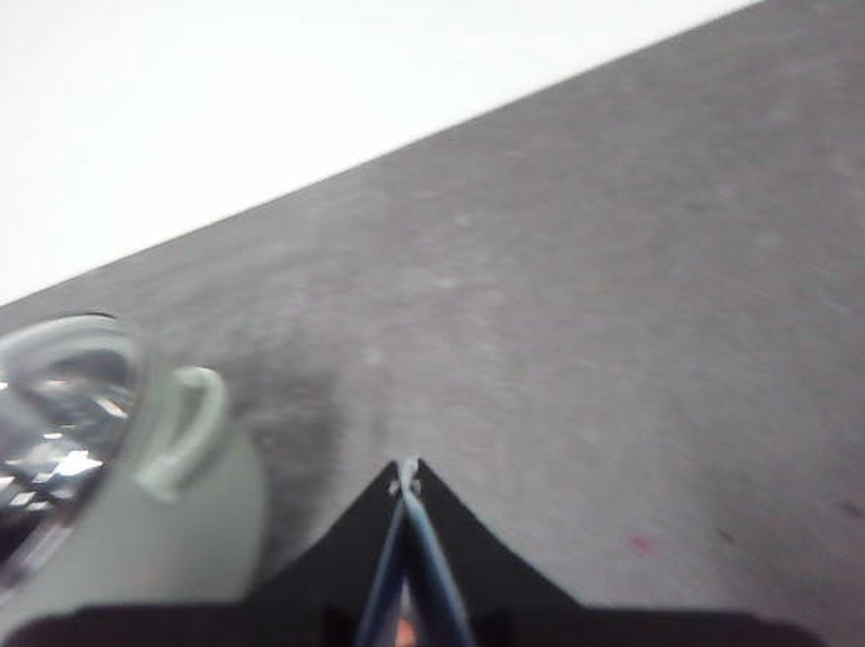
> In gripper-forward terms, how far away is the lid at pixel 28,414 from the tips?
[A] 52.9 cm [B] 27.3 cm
[B] 27.3 cm
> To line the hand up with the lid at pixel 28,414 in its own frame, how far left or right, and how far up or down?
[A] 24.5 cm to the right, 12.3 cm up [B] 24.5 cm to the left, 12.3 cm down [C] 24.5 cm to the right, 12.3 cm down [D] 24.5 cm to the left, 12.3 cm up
[B] 24.5 cm to the left, 12.3 cm down
